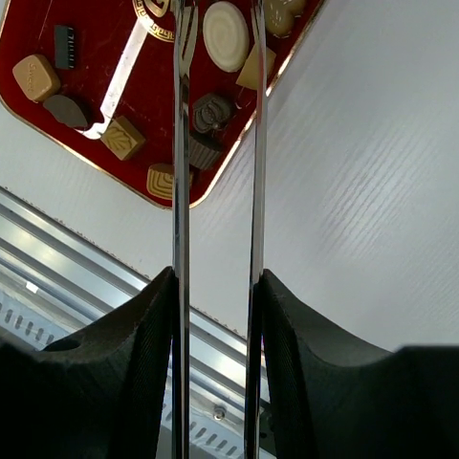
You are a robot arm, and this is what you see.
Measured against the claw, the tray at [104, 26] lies left.
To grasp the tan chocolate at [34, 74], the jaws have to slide left.
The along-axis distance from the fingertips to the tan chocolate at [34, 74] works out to 0.154m.
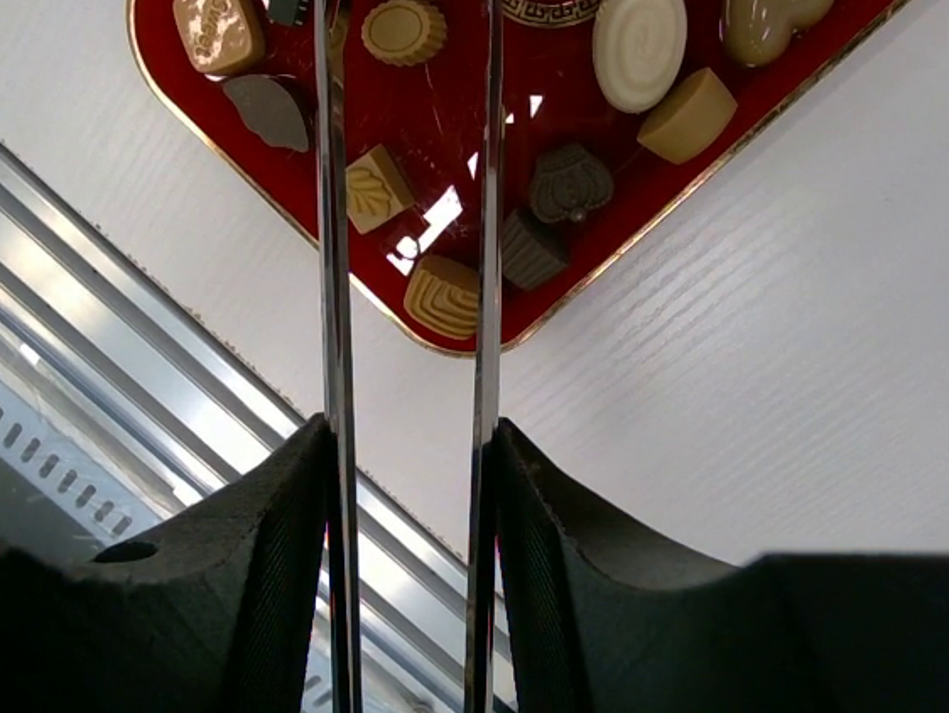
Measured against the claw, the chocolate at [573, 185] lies right.
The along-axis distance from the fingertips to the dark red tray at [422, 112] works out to 0.116m.
